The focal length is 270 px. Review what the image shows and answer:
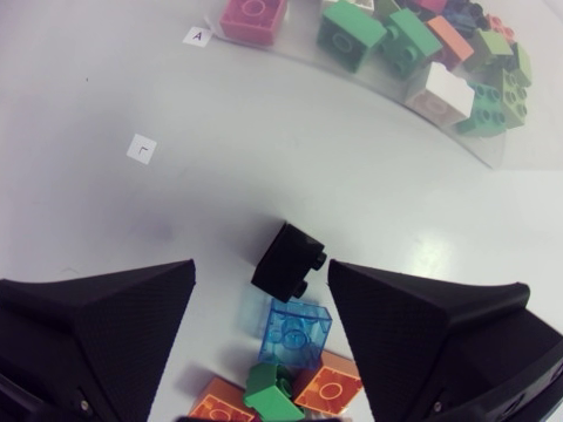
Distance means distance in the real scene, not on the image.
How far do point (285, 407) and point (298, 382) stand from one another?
0.023 m

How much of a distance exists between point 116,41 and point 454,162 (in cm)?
25.6

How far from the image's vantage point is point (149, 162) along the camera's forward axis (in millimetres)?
144

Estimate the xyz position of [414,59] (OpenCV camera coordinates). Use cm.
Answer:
(7.3, -8.0, 11.3)

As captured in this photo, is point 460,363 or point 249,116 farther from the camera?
point 249,116

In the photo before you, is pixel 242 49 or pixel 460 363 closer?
pixel 460 363

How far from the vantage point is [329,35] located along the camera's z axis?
0.378 ft

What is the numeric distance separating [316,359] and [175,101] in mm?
168

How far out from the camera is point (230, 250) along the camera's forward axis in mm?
145

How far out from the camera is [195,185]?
0.475 feet

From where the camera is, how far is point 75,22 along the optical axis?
14.3 centimetres

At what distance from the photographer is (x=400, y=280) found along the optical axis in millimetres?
73

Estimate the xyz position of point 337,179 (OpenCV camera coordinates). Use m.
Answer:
(0.031, -0.017, 0.145)

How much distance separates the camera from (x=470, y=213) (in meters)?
0.146

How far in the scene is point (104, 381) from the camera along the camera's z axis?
0.150 feet

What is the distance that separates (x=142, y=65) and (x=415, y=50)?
0.171m

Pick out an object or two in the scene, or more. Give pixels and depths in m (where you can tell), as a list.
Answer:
- black brick [290, 260]: 0.115 m
- clear blue brick [294, 332]
- white table [76, 95]: 0.144 m
